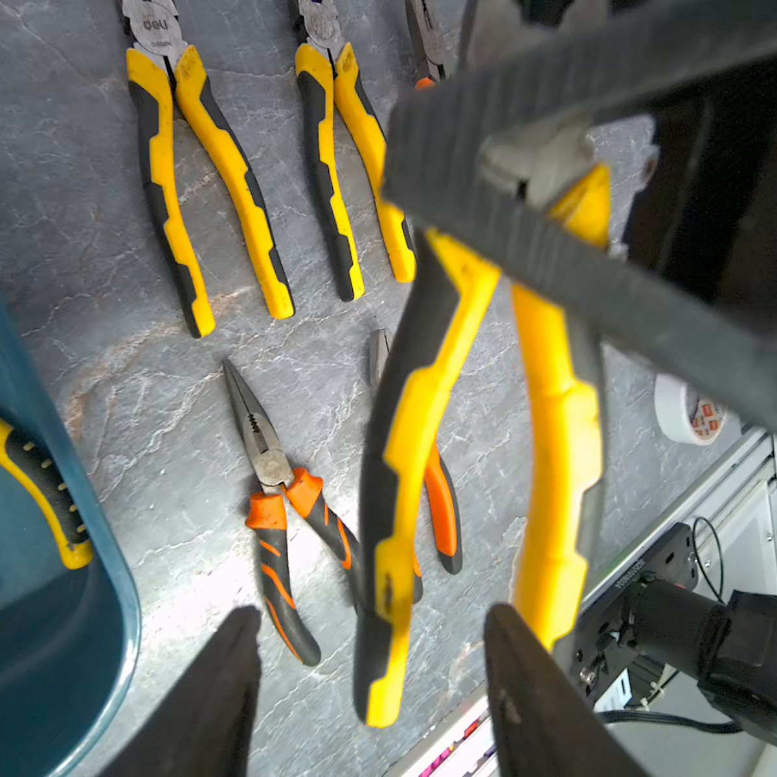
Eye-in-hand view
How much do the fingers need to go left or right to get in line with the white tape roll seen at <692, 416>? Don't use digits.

Right by twelve inches.

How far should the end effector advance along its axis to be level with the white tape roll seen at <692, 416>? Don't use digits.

Eleven inches.

